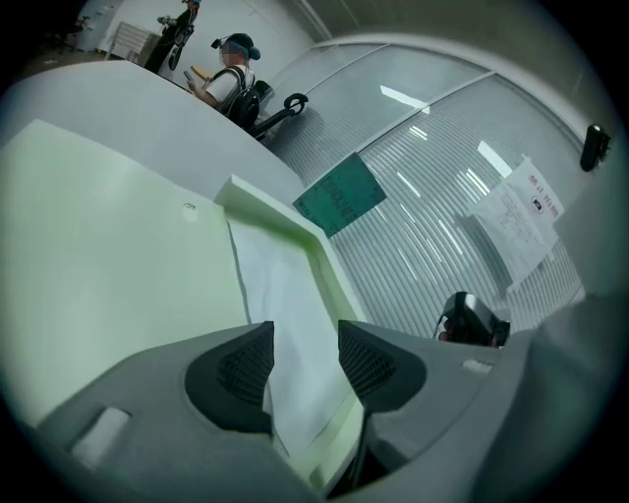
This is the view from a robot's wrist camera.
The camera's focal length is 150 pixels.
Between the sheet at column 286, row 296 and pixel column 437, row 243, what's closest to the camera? the sheet at column 286, row 296
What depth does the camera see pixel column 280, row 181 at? roughly 20.6 inches
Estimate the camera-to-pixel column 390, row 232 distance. roughly 21.7 inches
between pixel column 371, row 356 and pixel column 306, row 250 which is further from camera pixel column 306, row 250
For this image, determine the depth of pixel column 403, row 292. roughly 19.3 inches
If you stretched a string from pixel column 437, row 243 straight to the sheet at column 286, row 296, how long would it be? roughly 21.8 inches
